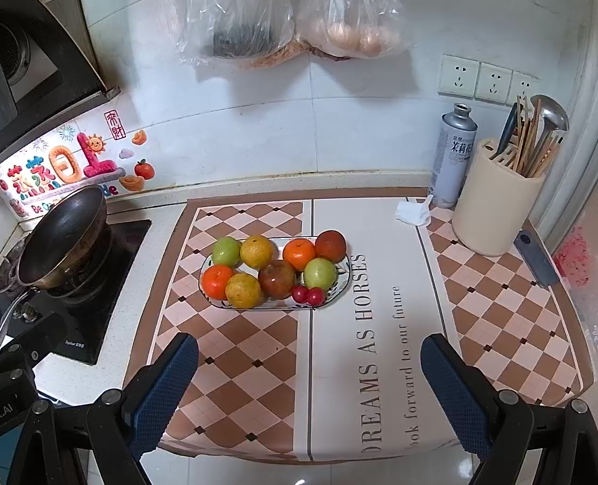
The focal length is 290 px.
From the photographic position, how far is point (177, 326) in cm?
47.4

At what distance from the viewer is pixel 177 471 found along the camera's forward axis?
836 mm

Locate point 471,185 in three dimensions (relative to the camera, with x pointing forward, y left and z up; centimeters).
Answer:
(46.8, -32.6, 11.3)

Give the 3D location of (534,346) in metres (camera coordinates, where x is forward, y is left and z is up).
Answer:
(0.357, -0.418, -0.181)

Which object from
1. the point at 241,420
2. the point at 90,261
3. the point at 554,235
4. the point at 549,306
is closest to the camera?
the point at 241,420

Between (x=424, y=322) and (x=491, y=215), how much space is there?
0.776 ft

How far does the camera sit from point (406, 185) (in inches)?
26.14

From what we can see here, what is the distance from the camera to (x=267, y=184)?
68.0 cm

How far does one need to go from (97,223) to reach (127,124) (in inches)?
9.68

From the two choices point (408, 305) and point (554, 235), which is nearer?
point (408, 305)

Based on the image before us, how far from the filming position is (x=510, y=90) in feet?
1.437

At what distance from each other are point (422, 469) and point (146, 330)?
108.5 cm

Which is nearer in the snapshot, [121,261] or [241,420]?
[241,420]

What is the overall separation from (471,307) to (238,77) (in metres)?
0.614

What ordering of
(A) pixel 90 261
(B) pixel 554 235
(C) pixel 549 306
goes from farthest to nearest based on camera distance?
(B) pixel 554 235 > (A) pixel 90 261 > (C) pixel 549 306

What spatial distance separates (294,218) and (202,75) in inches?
14.48

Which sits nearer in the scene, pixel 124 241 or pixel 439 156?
pixel 439 156

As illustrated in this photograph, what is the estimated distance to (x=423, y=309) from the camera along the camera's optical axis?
1.468ft

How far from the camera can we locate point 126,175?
66.3cm

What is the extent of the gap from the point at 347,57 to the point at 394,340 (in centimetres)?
47.8

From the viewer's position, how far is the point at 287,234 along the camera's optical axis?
23.59 inches

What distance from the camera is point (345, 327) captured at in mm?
445

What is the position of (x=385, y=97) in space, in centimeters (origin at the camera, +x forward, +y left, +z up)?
(51.2, -17.1, 29.6)
